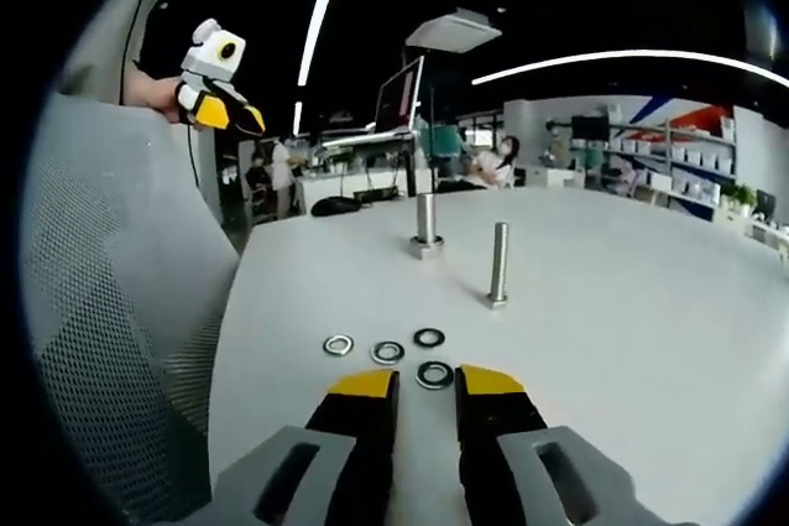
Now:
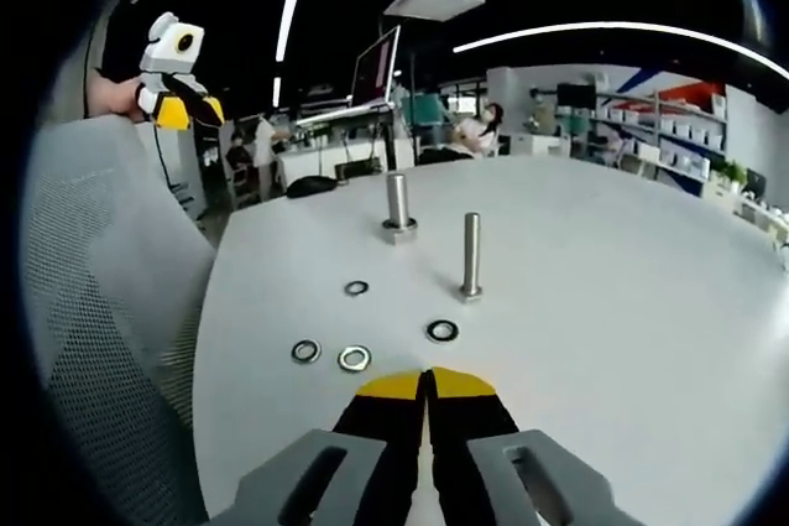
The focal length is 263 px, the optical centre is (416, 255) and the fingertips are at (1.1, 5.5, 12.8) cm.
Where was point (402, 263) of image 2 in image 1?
[429, 275]
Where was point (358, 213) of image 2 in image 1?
[383, 231]
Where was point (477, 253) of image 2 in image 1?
[505, 260]
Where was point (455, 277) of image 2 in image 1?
[481, 287]
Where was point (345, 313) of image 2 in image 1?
[375, 315]
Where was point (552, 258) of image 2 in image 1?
[570, 272]
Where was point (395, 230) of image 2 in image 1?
[422, 246]
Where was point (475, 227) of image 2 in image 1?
[504, 235]
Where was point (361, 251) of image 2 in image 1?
[388, 265]
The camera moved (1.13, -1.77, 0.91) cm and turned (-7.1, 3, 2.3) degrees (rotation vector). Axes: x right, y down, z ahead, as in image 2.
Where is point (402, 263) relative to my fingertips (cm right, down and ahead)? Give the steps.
Match in image 1: (429, 275)
Lens distortion: small
Without the rotation = (429, 275) rotated by (7.1, -3, -2.3) degrees = (415, 242)
Parallax in y = 242 - 263 = -21 px
Pixels from centre = 242 - 255 = -13 px
Depth = (focal length × move down - pixels from centre × move ahead) / parallax = (263 × (-1.77) - (-13) × 0.91) / (-21) = (-465.51 - (-11.83)) / (-21) = -453.68 / (-21) = 21.6 cm
Right of the camera = (x - centre x) × depth / focal length = (402 - 416) × 21.6 / 263 = -1.1 cm
Down from the camera = (y - centre y) × depth / focal length = (263 - 255) × 21.6 / 263 = 0.7 cm
From the fingertips = (right, down, depth) - fingertips = (-1.1, 0.7, 21.6) - (1.1, 5.5, 12.8) = (-2.2, -4.8, 8.8) cm
Would closing now pinch that exact spot? no
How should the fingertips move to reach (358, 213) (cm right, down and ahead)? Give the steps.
Match in image 1: (383, 231)
Lens distortion: too large to triangulate
Estimated depth ≈ 34.8 cm
Right of the camera ≈ -8.0 cm
Down from the camera ≈ -5.6 cm
From the fingertips = (right, down, depth) - fingertips = (-8.0, -5.6, 34.8) - (1.1, 5.5, 12.8) = (-9.1, -11.1, 22.0) cm
Would closing now pinch that exact spot? no
